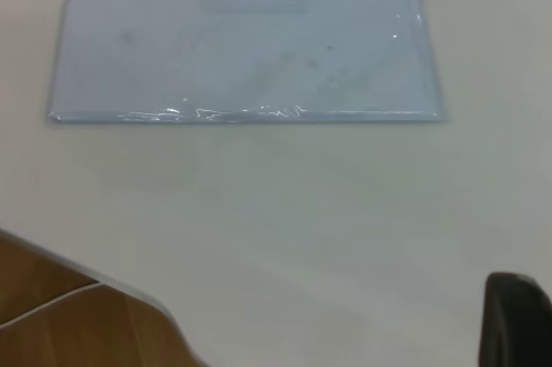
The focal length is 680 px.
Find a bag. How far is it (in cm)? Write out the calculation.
Position in the image: (247, 28)
Edge pixels: (62, 15), (424, 13)
Apparent size = sqrt((424 - 62)**2 + (15 - 13)**2) = 362 px
Actual size ~ 31.9 cm
Depth = focal length * actual size / apparent size = 680 * 31.9 / 362 = 59.9 cm
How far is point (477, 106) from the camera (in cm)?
57.7
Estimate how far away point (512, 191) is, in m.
0.537
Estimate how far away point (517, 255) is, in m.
0.509
